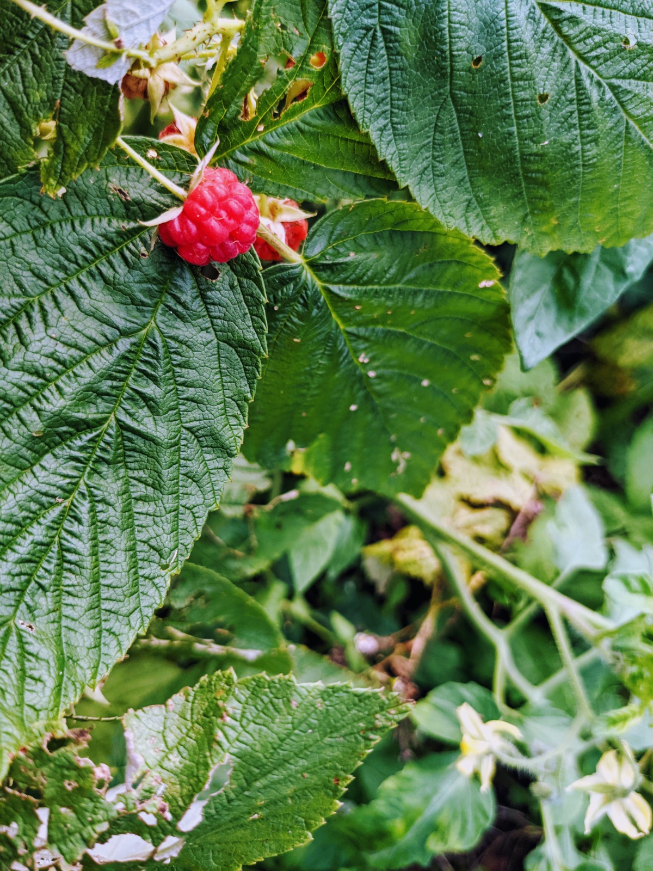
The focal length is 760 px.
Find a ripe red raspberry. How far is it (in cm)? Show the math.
Position in the image: (213, 220)
Edges: (180, 256), (246, 185)
Apparent size = √((246 - 180)² + (256 - 185)²) = 97 px
Real size ≈ 1.6 cm
Depth = focal length × real size / apparent size = 760 × 1.6 / 97 = 12.5 cm
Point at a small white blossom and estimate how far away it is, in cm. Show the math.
Position in the image: (481, 744)
Edges: (470, 705), (484, 792)
Apparent size = √((484 - 470)² + (792 - 705)²) = 88 px
Real size ≈ 2.2 cm
Depth = focal length × real size / apparent size = 760 × 2.2 / 88 = 19.0 cm
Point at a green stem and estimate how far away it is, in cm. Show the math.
Position in the image: (509, 572)
Edges: (398, 499), (605, 630)
Apparent size = √((605 - 398)² + (630 - 499)²) = 245 px
Real size ≈ 7.3 cm
Depth = focal length × real size / apparent size = 760 × 7.3 / 245 = 22.6 cm
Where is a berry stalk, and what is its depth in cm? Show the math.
Position in the image: (152, 170)
Edges: (116, 139), (185, 198)
Apparent size = √((185 - 116)² + (198 - 139)²) = 91 px
Real size ≈ 1.5 cm
Depth = focal length × real size / apparent size = 760 × 1.5 / 91 = 12.5 cm
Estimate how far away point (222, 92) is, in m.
0.13
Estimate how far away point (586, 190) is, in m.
0.14
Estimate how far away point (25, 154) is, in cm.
12.5
